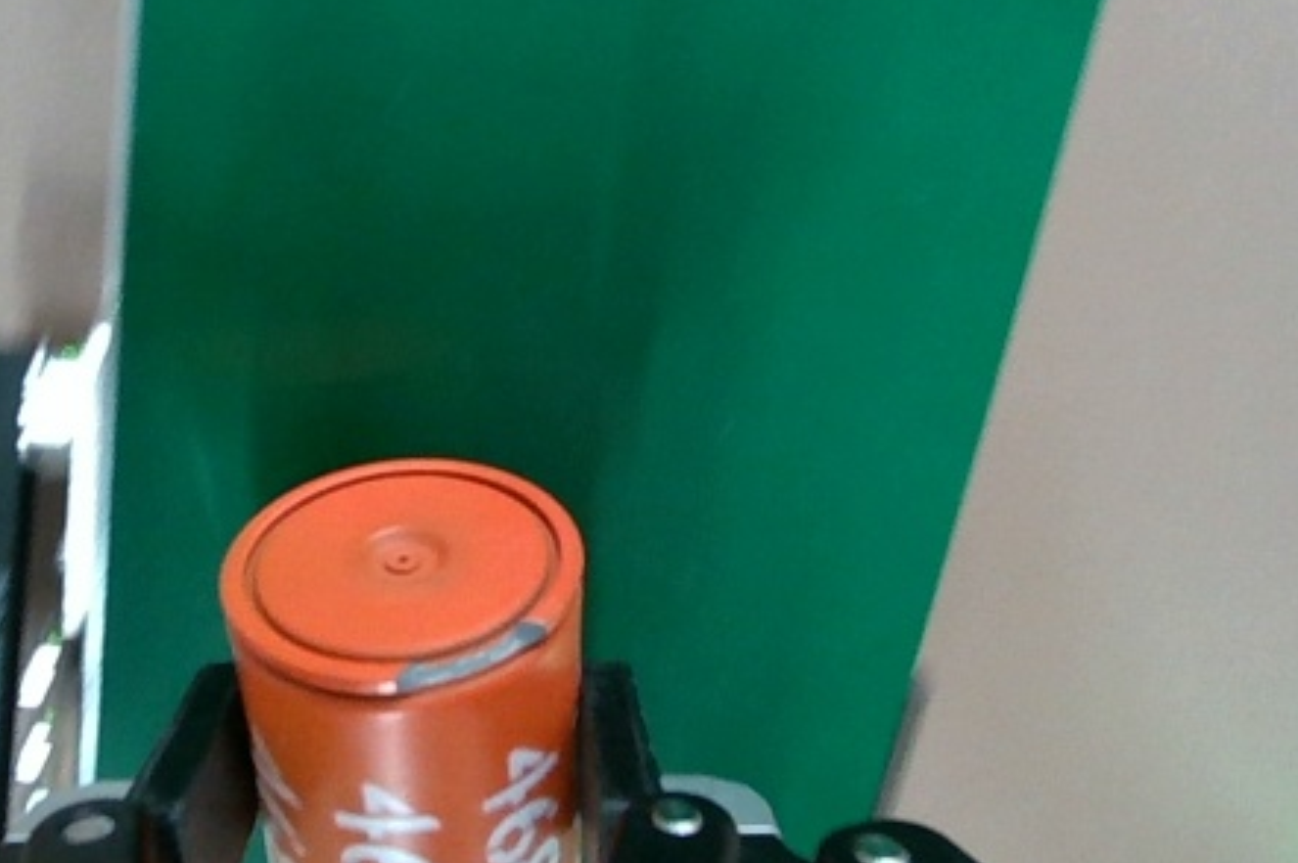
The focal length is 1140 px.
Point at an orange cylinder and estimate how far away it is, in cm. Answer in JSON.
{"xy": [403, 597], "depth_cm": 13.0}
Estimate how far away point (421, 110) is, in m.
0.164
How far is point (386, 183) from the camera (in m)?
0.166
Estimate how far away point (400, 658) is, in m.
0.122
